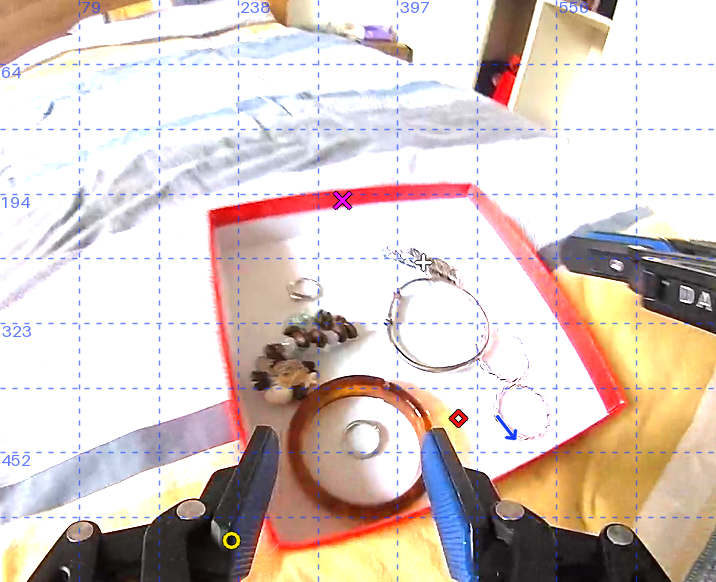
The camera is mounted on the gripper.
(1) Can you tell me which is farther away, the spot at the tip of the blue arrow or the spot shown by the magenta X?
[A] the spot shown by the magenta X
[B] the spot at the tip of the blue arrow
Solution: [A] the spot shown by the magenta X
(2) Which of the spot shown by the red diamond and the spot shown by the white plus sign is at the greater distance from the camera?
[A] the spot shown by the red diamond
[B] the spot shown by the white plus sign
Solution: [B] the spot shown by the white plus sign
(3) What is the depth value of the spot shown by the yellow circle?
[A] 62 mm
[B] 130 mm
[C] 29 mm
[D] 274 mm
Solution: [A] 62 mm
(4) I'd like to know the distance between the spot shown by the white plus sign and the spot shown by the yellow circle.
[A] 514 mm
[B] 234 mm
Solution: [B] 234 mm
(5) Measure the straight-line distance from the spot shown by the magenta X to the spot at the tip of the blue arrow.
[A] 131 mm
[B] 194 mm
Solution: [B] 194 mm
